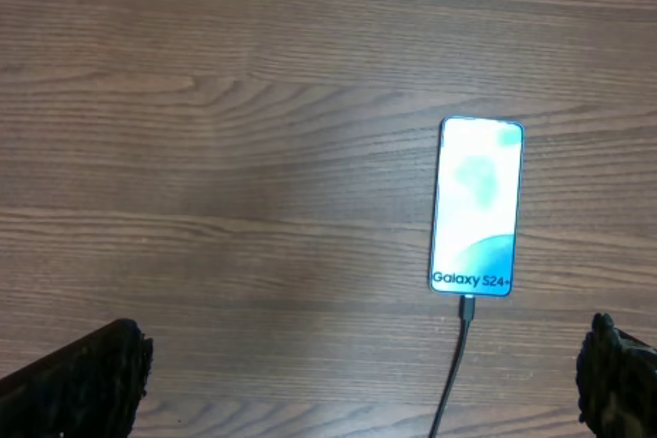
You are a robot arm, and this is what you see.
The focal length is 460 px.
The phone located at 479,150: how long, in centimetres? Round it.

16

